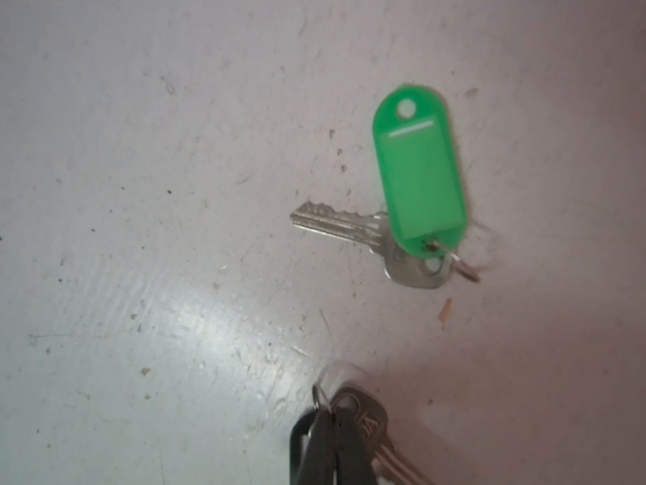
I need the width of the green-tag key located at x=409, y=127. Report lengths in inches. 0.9 inches
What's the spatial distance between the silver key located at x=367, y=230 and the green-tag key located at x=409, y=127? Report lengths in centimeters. 3.3 centimeters
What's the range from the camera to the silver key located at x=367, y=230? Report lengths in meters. 0.104 meters
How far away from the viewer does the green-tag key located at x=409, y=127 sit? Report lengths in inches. 3.8 inches
